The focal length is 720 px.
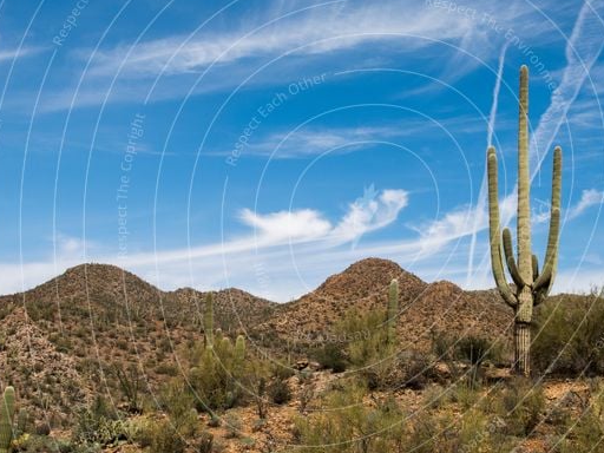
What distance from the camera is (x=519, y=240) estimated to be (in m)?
18.1

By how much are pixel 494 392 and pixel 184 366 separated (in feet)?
52.7

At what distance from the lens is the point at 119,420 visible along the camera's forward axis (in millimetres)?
17978

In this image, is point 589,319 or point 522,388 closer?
point 522,388

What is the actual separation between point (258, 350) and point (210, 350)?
4.10m

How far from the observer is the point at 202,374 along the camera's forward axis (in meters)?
20.5

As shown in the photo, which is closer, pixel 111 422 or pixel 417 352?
pixel 111 422

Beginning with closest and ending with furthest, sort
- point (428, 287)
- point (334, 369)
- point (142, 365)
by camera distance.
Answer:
point (334, 369) < point (142, 365) < point (428, 287)

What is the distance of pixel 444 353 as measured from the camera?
2085cm

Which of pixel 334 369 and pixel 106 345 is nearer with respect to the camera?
pixel 334 369

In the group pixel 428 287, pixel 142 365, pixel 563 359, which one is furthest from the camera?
pixel 428 287

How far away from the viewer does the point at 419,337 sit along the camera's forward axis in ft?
99.8

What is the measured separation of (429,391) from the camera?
57.3 ft

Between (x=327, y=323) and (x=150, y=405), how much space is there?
910 inches

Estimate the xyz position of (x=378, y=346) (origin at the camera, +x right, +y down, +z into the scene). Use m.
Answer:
(2.23, 3.52, 20.78)

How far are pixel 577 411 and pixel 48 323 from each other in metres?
33.2

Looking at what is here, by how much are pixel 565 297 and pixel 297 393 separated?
327 inches

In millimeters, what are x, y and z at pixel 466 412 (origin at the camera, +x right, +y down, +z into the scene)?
(3063, 3465, 13031)

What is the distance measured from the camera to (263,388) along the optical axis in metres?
19.7

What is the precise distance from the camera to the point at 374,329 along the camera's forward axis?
2206 centimetres

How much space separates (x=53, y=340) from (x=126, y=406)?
18510 millimetres

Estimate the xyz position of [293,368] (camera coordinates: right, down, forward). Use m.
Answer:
(-0.27, 4.54, 22.80)

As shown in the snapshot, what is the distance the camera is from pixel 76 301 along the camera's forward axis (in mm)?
52361
